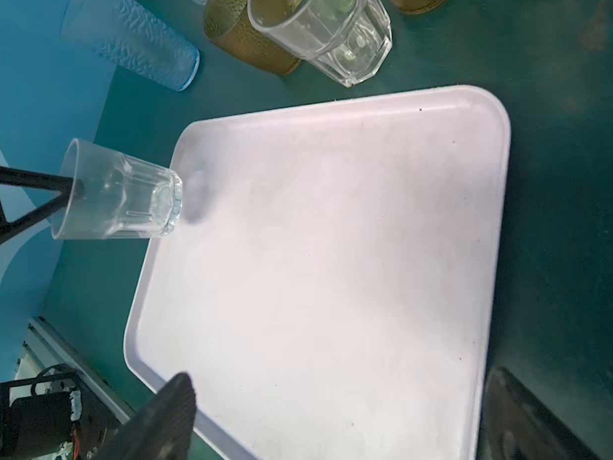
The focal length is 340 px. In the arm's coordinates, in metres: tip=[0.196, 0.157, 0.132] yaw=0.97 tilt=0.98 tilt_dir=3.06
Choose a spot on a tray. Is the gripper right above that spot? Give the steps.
Tray: pixel (317, 282)
Spot straight below the gripper: (455, 356)
Error right in the picture ≈ -0.098 m
Error up in the picture ≈ 0.046 m
Picture right, in the arm's axes = (cos(yaw), sin(yaw)) = (cos(0.97), sin(0.97)) = (0.565, 0.825)
Picture up, in the arm's axes = (-sin(yaw), cos(yaw)) = (-0.825, 0.565)
Move = error right × picture right + error up × picture up = -0.098 × (0.565, 0.825) + 0.046 × (-0.825, 0.565) = (-0.093, -0.055) m
Goal = tip + move = (0.196, 0.157) + (-0.093, -0.055) = (0.103, 0.102) m
Length of the move = √((-0.093)² + (-0.055)²) = 0.108 m
Lined up (within 0.02 m)? 0.108 ≥ 0.02, so no
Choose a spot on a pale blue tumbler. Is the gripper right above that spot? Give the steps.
Pale blue tumbler: pixel (109, 25)
Spot straight below the gripper: (455, 356)
Error right in the picture ≈ -0.315 m
Error up in the picture ≈ 0.316 m
Picture right, in the arm's axes = (cos(yaw), sin(yaw)) = (cos(0.97), sin(0.97)) = (0.565, 0.825)
Picture up, in the arm's axes = (-sin(yaw), cos(yaw)) = (-0.825, 0.565)
Move = error right × picture right + error up × picture up = -0.315 × (0.565, 0.825) + 0.316 × (-0.825, 0.565) = (-0.439, -0.081) m
Goal = tip + move = (0.196, 0.157) + (-0.439, -0.081) = (-0.243, 0.076) m
Length of the move = √((-0.439)² + (-0.081)²) = 0.446 m
Lined up (within 0.02 m)? 0.446 ≥ 0.02, so no
